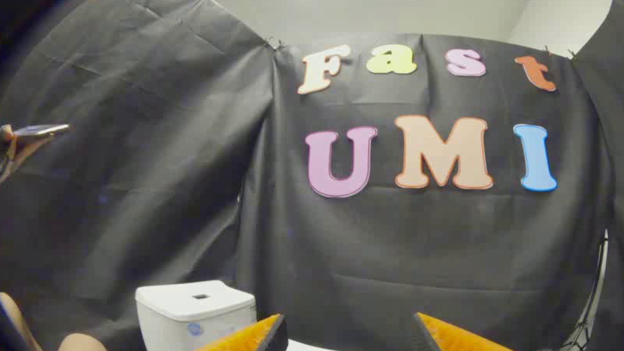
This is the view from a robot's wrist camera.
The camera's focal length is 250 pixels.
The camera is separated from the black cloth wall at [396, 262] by 65.4cm.
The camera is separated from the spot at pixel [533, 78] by 63.6cm.
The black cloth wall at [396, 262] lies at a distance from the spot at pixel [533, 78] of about 101.5cm.
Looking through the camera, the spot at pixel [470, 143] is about 67.5cm away.
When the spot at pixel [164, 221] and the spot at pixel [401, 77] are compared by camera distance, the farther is the spot at pixel [401, 77].
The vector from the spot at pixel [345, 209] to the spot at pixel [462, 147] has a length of 43.8cm.
